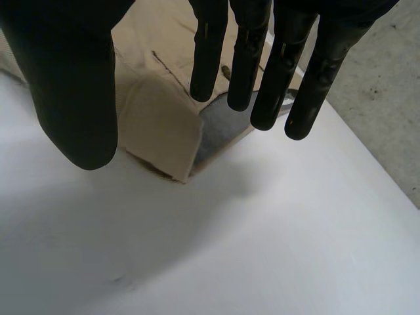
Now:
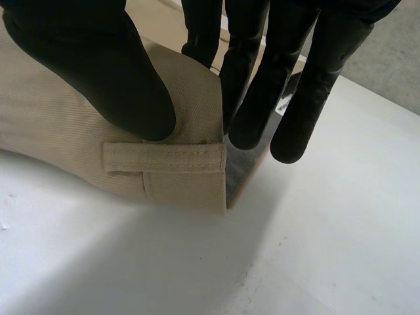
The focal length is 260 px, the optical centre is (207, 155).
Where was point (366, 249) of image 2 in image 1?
[236, 246]
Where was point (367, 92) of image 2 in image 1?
[362, 146]
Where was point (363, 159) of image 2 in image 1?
[307, 183]
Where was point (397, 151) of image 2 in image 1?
[351, 199]
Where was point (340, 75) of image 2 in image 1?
[343, 121]
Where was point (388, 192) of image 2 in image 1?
[309, 220]
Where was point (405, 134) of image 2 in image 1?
[373, 193]
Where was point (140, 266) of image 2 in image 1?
out of view
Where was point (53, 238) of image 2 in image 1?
out of view
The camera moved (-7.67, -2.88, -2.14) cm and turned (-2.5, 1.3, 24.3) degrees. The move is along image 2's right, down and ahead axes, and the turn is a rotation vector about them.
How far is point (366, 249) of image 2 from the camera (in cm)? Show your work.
Match in image 1: (236, 246)
Lens distortion: small
Without the rotation = (236, 246) rotated by (2.5, -1.3, -24.3) degrees = (262, 215)
Shift in x = 262 - 366 = -104 px
Pixels from centre = 262 - 207 = 55 px
Depth = (focal length * move right - pixels from centre * move ahead) / shift = (260 * (-7.67) - 55 * (-2.14)) / (-104) = (-1994.2 - (-117.7)) / (-104) = -1876.5 / (-104) = 18.0 cm
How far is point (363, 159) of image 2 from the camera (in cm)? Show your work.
Match in image 1: (307, 183)
Lens distortion: small
Without the rotation = (307, 183) rotated by (2.5, -1.3, -24.3) degrees = (301, 130)
Shift in x = 301 - 363 = -62 px
Pixels from centre = 301 - 207 = 94 px
Depth = (focal length * move right - pixels from centre * move ahead) / shift = (260 * (-7.67) - 94 * (-2.14)) / (-62) = (-1994.2 - (-201.16)) / (-62) = -1793.04 / (-62) = 28.9 cm
